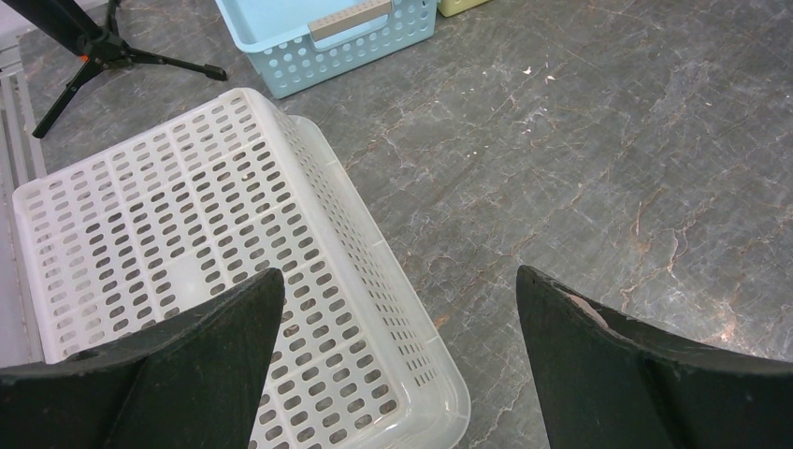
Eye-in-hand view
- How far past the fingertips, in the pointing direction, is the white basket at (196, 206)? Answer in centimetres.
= 10.7
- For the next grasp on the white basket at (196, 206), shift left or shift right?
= left
